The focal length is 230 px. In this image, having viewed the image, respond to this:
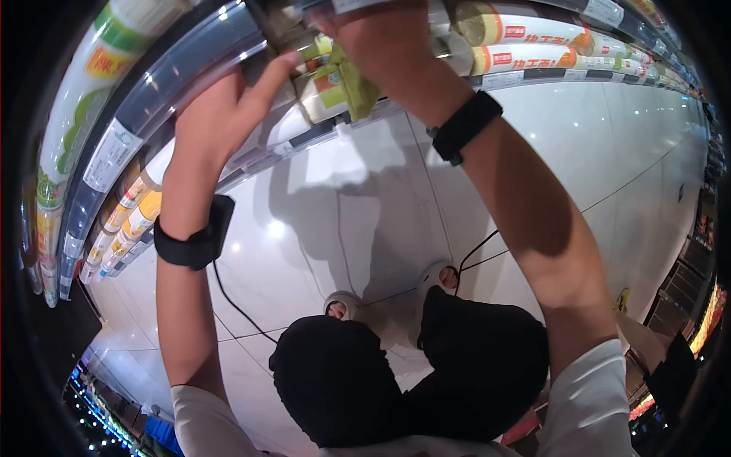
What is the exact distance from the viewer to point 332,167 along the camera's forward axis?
50.2cm

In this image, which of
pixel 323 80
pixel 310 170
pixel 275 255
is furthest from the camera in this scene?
pixel 275 255

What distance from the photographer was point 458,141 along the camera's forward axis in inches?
6.36

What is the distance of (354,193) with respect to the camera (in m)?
0.527

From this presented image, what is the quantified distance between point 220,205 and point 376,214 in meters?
0.378

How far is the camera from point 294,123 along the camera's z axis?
25.6cm

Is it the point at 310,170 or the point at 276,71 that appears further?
the point at 310,170

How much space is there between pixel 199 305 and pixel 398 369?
78.1 centimetres

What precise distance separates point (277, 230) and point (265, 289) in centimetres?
19.8

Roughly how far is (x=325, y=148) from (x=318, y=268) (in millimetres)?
302

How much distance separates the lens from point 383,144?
0.490 meters

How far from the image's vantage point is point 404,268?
1.978 feet

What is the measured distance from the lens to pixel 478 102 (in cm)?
14.2

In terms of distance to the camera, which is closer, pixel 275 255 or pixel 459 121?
pixel 459 121

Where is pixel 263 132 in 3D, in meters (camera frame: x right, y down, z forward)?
(-0.140, -0.124, 0.249)

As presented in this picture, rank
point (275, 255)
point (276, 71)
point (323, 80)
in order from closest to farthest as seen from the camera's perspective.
point (276, 71) → point (323, 80) → point (275, 255)

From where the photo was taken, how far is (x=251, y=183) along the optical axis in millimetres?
500

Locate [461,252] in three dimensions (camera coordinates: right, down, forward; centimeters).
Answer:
(23.0, 5.6, 60.1)

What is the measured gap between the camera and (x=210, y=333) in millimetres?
191

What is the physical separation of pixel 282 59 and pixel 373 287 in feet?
1.844

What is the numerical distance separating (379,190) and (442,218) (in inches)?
6.76

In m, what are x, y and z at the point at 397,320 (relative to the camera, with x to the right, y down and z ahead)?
(0.063, 0.264, 0.662)
